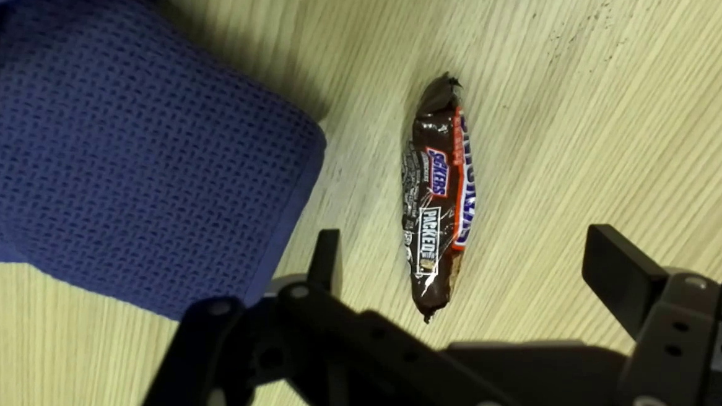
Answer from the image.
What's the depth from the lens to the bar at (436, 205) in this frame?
21.4 centimeters.

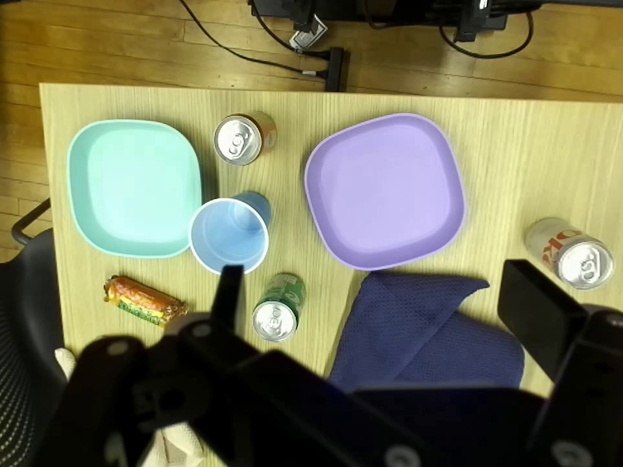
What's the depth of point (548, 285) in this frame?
14.3 centimeters.

